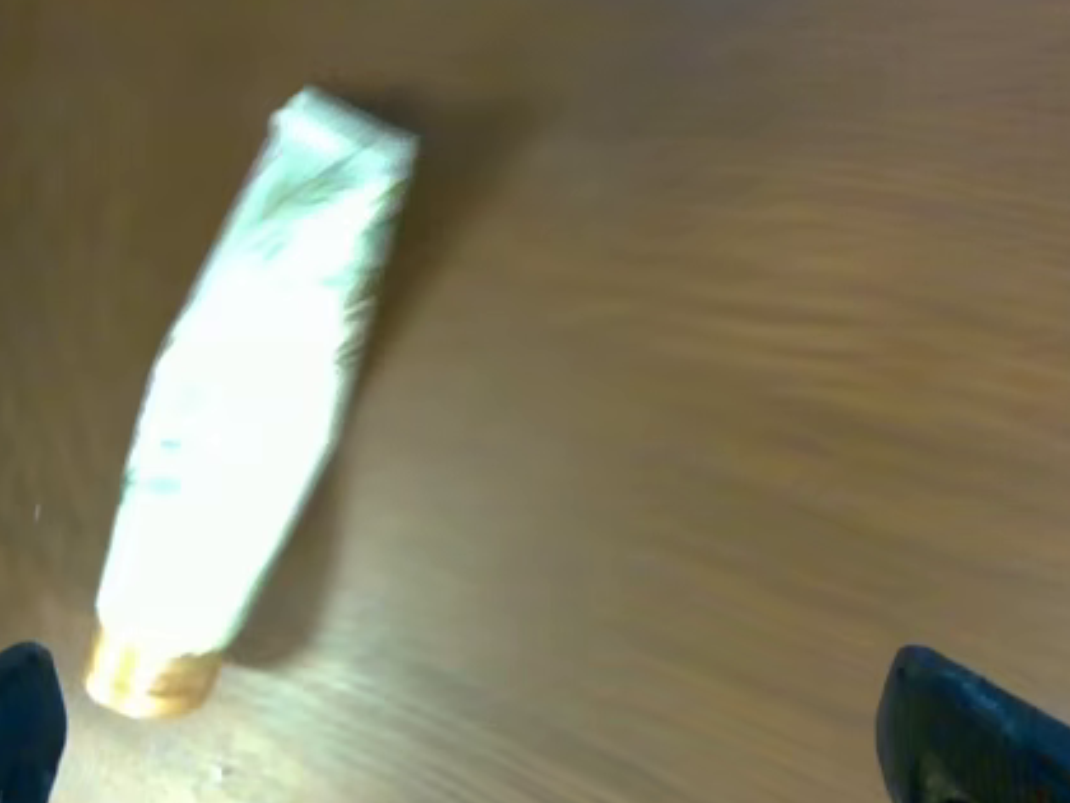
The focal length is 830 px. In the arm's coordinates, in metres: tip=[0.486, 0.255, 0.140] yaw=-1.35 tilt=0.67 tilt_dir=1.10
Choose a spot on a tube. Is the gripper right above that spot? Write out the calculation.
Tube: at (243, 406)
Going straight down, the gripper lands at: (749, 514)
Error right in the picture ~ -0.159 m
Error up in the picture ~ 0.026 m
Picture right, in the arm's axes = (cos(yaw), sin(yaw)) = (cos(-1.35), sin(-1.35)) = (0.219, -0.976)
Picture up, in the arm's axes = (-sin(yaw), cos(yaw)) = (0.976, 0.219)
Move = error right * picture right + error up * picture up = -0.159 * (0.219, -0.976) + 0.026 * (0.976, 0.219) = (-0.009, 0.161) m
Target = tip + move = (0.486, 0.255) + (-0.009, 0.161) = (0.477, 0.416) m
Distance to move = sqrt((-0.009)**2 + 0.161**2) = 0.161 m
Lined up (within 0.02 m)? 0.161 >= 0.02, so no
